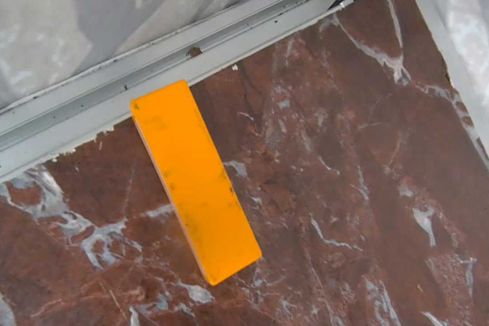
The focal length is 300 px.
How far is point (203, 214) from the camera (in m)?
0.141
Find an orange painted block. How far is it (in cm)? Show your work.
Pixel: (166, 112)
Endpoints: (155, 91), (235, 272)
Size in pixels = √((235 − 155)² + (272 − 91)²) = 198 px
True size ≈ 8.7 cm
Distance = focal length × true size / size in pixels = 300 × 8.7 / 198 = 13.2 cm
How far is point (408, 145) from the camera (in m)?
0.182
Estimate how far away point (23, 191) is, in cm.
13.7
